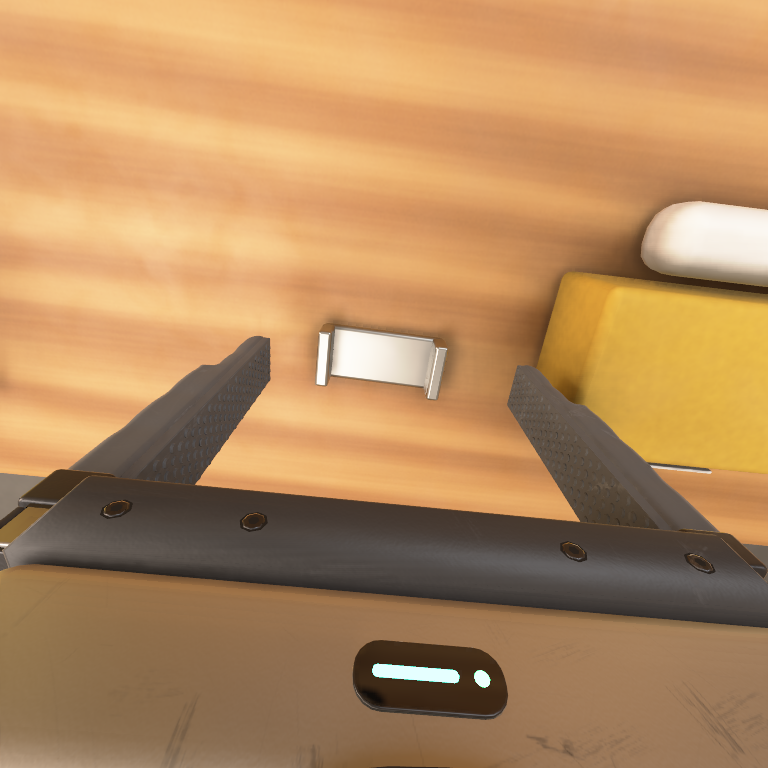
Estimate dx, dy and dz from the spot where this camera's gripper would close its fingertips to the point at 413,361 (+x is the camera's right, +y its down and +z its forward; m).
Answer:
(0.014, -0.008, 0.037)

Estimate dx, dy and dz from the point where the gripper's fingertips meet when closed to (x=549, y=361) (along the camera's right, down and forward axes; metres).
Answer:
(0.093, -0.007, 0.023)

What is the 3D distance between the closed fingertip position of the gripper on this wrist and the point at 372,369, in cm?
4.2

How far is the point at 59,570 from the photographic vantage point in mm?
57

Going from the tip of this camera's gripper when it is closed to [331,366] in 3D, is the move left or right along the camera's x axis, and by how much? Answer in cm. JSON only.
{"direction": "left", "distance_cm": 3.7}

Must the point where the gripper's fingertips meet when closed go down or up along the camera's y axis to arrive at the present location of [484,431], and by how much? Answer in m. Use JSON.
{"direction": "down", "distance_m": 0.039}

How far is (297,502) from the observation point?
0.248 feet

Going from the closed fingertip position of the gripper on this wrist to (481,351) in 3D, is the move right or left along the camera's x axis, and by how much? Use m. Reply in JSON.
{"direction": "right", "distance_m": 0.058}

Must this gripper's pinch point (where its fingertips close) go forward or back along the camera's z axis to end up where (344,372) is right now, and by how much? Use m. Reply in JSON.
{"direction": "forward", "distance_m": 0.041}

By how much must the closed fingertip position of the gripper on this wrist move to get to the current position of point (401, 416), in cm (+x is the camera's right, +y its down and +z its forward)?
(0.7, 2.8, 6.0)

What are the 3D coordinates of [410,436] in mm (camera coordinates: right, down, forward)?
(19, 37, 274)

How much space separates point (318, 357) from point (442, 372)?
0.073 meters

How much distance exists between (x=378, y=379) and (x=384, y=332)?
0.102ft

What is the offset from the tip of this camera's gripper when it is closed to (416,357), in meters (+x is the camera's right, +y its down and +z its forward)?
(0.016, -0.010, 0.036)

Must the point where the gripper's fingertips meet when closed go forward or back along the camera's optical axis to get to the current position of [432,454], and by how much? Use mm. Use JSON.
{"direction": "forward", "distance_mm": 71}

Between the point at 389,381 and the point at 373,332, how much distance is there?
1.33 inches

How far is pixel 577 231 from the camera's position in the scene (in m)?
0.220

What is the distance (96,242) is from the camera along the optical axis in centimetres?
22.5

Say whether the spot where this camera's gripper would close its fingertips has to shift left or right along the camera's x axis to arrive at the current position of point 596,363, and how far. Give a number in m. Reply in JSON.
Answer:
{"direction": "right", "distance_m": 0.098}

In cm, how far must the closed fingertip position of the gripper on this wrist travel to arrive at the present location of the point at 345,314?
5.6
